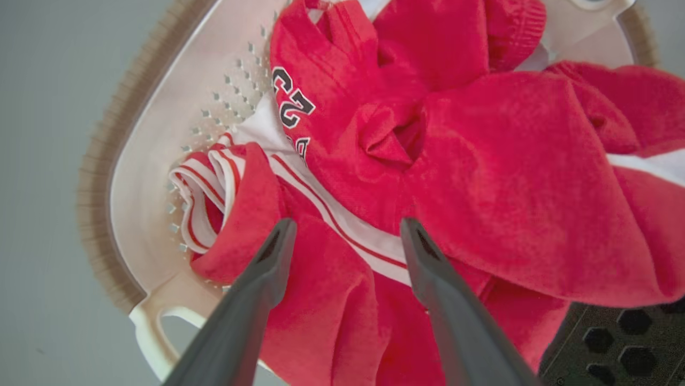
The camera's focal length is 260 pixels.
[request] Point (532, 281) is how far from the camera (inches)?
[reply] Approximately 4.8 in.
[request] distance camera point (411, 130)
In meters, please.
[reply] Roughly 0.176 m from the viewpoint.
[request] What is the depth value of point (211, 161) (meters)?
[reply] Roughly 0.162 m.
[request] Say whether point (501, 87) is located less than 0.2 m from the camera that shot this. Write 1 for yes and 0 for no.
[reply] 1
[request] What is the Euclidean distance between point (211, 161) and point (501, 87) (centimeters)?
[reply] It's about 17.5 cm.
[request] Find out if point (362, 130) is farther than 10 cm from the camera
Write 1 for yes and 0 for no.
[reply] 1
